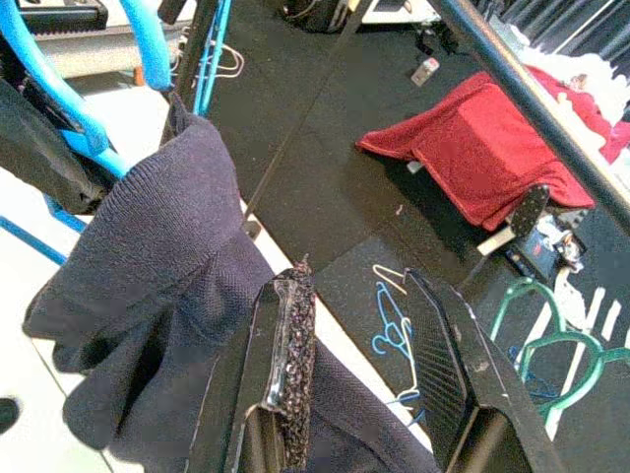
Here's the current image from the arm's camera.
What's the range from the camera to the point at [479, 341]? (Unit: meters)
about 0.078 m

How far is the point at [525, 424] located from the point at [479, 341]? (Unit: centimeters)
about 1.7 cm

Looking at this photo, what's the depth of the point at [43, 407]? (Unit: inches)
about 31.6 in

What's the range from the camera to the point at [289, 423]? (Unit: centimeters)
about 7.2 cm

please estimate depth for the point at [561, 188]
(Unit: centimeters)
about 118.0 cm

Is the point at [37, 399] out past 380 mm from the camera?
yes

